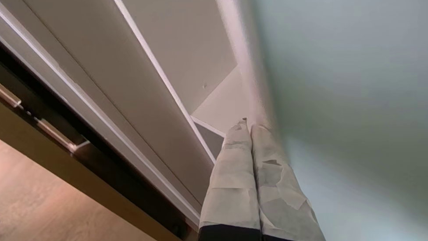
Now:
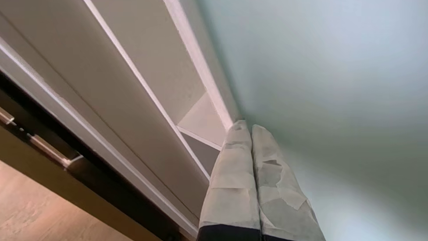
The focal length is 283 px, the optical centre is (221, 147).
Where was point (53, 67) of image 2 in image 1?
[65, 48]
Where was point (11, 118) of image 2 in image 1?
[18, 101]
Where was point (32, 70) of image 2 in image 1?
[42, 50]
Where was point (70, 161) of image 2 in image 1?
[76, 146]
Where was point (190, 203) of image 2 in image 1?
[199, 194]
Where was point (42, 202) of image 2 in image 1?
[48, 186]
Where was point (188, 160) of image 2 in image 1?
[199, 150]
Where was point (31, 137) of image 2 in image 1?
[38, 121]
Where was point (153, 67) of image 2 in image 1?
[168, 52]
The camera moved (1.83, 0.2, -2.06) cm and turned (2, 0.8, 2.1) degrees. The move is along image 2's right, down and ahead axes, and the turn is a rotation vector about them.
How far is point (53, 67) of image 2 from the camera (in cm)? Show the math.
Same point in image 1: (65, 48)
Lens distortion: small
Corrected for the turn = (65, 48) rotated by (-2, -0.8, -2.1) degrees = (58, 64)
Shift in x = 58 - 53 = 5 px, too small to triangulate
Estimated depth: about 36.3 cm
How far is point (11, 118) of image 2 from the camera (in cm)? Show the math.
Same point in image 1: (18, 101)
Lens distortion: small
Corrected for the turn = (18, 101) rotated by (-2, -0.8, -2.1) degrees = (12, 118)
Shift in x = 12 - 11 = 1 px, too small to triangulate
Estimated depth: about 47.5 cm
